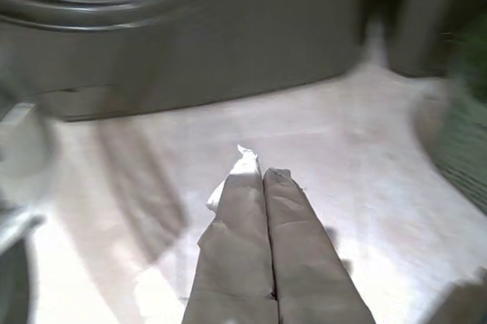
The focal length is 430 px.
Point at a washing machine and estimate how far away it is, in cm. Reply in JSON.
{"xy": [146, 35], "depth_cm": 59.3}
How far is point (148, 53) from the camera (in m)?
0.630
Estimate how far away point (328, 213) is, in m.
0.770
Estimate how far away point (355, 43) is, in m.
0.674
